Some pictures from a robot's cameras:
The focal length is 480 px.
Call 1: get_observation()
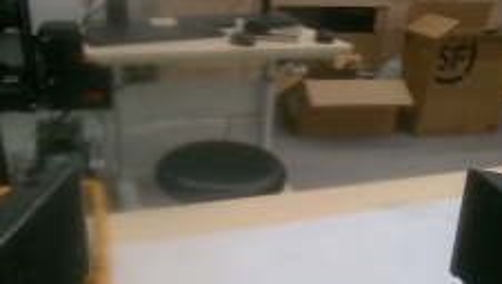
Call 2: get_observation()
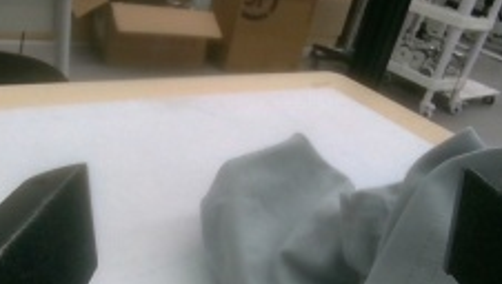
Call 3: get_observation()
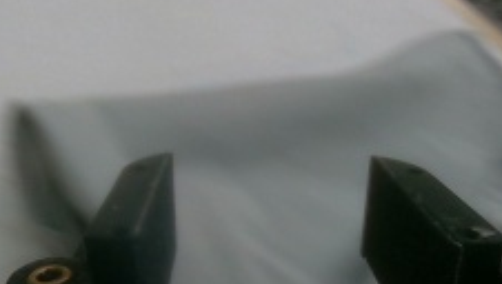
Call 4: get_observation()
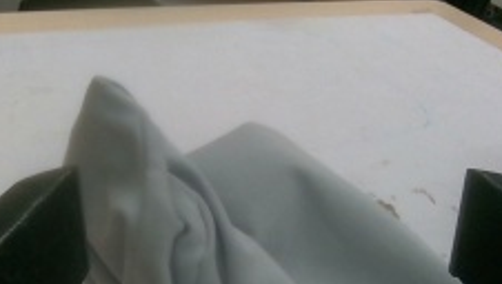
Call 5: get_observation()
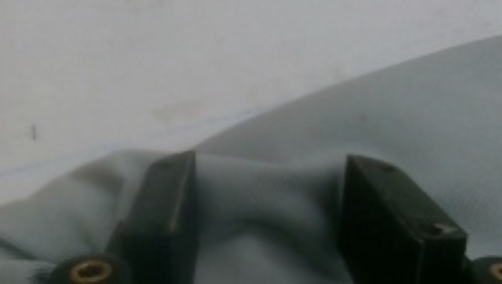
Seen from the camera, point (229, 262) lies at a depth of 0.1 meters.
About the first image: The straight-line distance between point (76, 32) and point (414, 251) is 2.5 meters.
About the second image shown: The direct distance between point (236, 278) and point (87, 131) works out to 0.2 meters.
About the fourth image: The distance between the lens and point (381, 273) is 0.2 meters.
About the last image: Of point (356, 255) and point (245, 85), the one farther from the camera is point (245, 85).
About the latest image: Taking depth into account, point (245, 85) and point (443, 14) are 0.1 meters apart.
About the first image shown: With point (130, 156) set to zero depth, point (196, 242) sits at -1.5 meters.
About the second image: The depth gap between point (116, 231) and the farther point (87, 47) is 2.1 meters.
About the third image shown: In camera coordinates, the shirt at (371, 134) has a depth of 0.3 meters.
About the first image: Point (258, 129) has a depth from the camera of 2.0 meters.
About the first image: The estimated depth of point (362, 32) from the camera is 2.7 meters.
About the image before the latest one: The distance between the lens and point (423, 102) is 0.4 meters.
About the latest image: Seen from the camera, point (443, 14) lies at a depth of 0.2 meters.
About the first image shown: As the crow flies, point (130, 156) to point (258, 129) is 0.5 meters.
